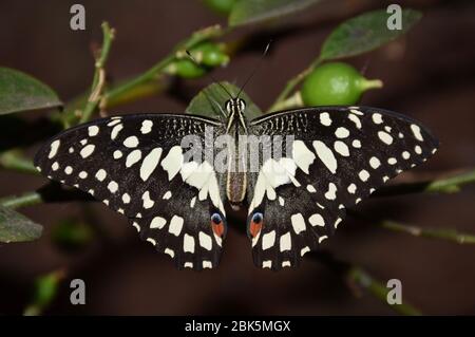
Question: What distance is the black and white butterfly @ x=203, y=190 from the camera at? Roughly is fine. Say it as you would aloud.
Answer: twenty-four centimetres

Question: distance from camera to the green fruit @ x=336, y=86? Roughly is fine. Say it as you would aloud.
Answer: twenty-three centimetres

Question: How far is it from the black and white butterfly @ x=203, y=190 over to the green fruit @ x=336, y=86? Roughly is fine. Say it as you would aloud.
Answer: four centimetres

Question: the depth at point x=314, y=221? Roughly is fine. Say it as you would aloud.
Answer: twenty-four centimetres

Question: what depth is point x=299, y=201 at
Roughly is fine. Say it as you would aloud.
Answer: twenty-four centimetres

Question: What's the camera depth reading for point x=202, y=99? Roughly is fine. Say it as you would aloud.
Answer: twenty-three centimetres

